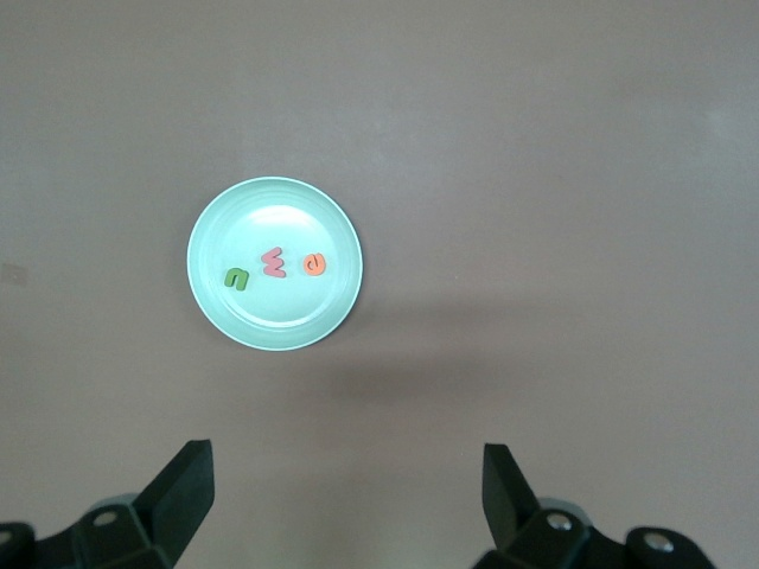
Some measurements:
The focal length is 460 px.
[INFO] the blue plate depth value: 53.8 cm
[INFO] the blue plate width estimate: 19.8 cm
